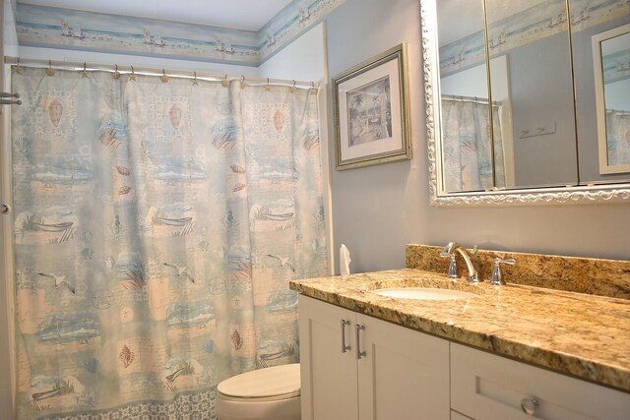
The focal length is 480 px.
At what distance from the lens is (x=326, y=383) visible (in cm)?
161

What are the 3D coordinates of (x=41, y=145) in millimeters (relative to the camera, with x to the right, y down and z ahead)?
(-1242, -295, 2170)

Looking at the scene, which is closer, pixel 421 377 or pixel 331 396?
pixel 421 377

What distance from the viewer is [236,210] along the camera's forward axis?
254cm

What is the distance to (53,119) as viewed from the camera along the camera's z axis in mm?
2197

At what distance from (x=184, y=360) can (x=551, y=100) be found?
79.9 inches

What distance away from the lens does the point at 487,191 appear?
169 cm

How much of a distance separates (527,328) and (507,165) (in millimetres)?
744

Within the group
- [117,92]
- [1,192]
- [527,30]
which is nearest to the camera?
[527,30]

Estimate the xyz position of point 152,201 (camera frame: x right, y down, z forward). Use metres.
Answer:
(-0.81, -0.04, 2.38)

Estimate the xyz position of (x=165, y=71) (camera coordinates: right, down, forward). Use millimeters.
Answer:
(-748, -696, 2395)

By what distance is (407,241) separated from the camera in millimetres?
2109

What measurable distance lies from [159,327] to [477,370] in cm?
178

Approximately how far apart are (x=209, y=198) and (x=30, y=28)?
1.70 metres

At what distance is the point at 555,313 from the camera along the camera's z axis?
45.2 inches

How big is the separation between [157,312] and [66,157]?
2.80 ft

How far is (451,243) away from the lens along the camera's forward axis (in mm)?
1720

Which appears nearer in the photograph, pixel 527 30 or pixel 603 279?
pixel 603 279

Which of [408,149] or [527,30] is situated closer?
[527,30]

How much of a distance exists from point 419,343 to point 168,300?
1584mm

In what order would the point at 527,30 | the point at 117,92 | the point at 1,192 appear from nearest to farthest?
1. the point at 527,30
2. the point at 1,192
3. the point at 117,92

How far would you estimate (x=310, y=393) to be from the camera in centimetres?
171

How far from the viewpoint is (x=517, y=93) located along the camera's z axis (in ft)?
5.20
